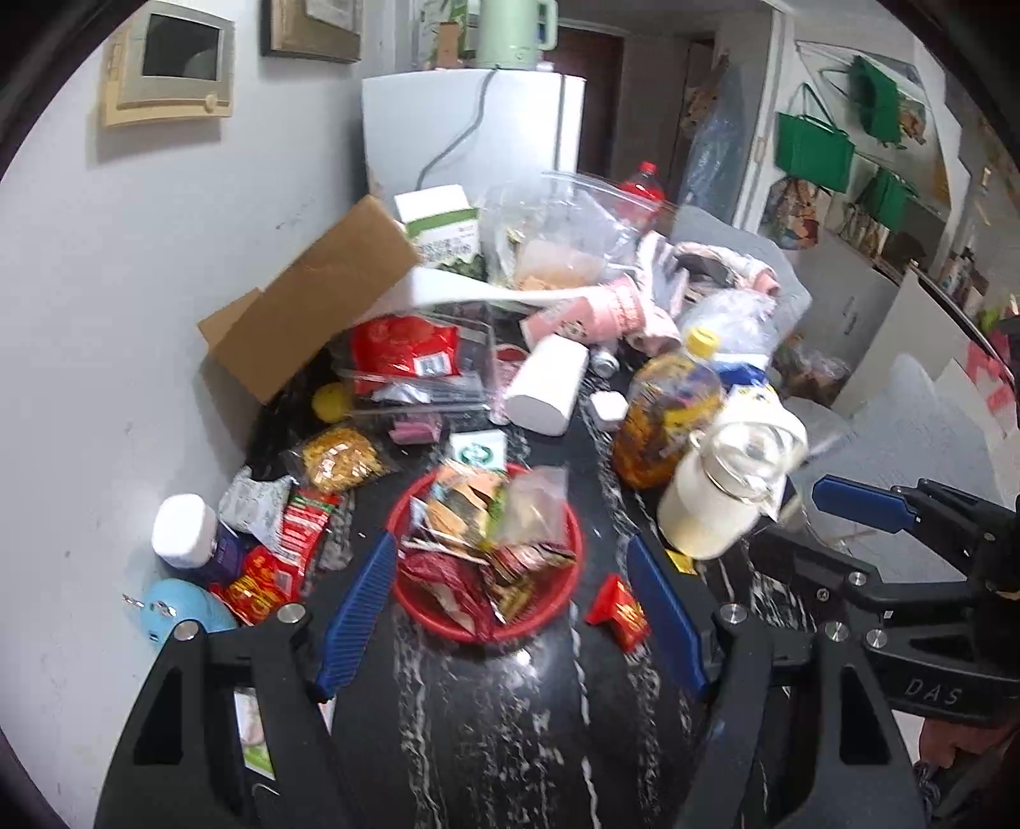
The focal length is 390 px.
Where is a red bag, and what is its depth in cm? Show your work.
Pixel: (408, 348)
Opposite edges: (351, 346), (458, 346)
Span in the image = 458 - 351 = 107 px
True span ≈ 13.4 cm
Depth = focal length * true span / span in the image = 390 * 13.4 / 107 = 48.8 cm
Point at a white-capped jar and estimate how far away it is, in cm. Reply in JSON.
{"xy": [185, 530], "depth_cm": 26.4}
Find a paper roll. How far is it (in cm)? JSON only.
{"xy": [549, 383], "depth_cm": 47.6}
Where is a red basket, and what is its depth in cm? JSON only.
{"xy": [577, 539], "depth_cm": 33.9}
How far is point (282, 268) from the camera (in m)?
0.553
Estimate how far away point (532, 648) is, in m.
0.325
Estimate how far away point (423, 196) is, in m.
0.589
